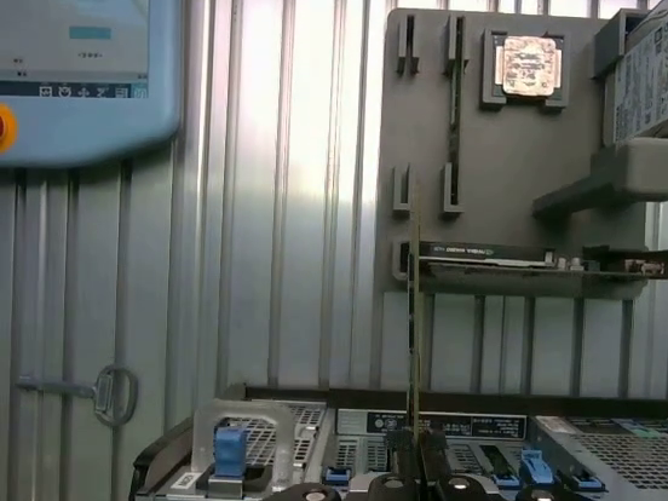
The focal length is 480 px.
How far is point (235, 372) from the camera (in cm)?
36.7
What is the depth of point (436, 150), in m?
0.362
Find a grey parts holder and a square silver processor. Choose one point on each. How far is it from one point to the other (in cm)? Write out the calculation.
Grey parts holder: pixel (479, 156), depth ≈ 36.3 cm
Square silver processor: pixel (530, 65), depth ≈ 35.1 cm
Difference in the image plane ≈ 7.4 cm
Depth difference = 36.3 − 35.1 = 1.2 cm
Distance = √(difference in the image plane² + depth difference²) = √(7.4² + 1.2²) = 7.5 cm
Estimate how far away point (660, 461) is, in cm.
26.9
